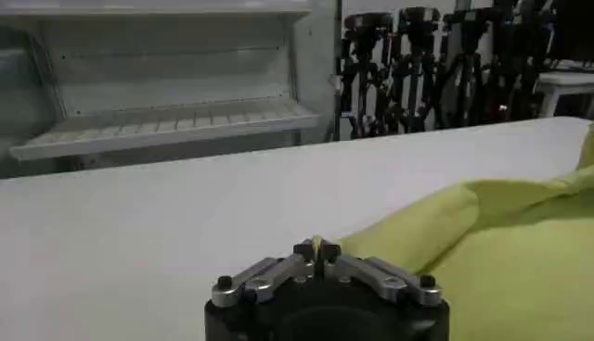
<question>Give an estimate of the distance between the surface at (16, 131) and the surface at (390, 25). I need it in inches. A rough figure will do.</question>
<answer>~48 inches</answer>
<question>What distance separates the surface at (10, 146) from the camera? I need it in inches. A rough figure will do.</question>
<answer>~33 inches</answer>
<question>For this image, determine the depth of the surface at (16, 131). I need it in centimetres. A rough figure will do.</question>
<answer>~89 centimetres</answer>
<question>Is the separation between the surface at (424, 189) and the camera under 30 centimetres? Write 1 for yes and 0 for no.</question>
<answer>0</answer>
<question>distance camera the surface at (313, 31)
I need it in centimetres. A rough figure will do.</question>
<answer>~103 centimetres</answer>
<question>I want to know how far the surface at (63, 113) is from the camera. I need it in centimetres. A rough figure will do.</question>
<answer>~113 centimetres</answer>
